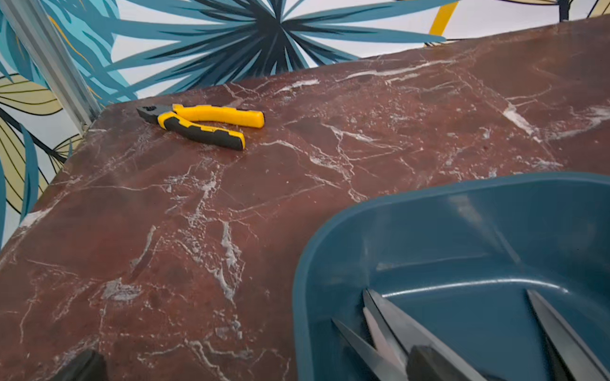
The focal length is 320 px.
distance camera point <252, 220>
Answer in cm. 25.0cm
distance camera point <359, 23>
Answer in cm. 42.1cm
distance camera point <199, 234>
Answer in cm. 24.4cm
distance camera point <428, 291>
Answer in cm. 19.6cm
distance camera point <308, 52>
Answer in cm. 43.8cm
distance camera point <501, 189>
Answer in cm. 16.4cm
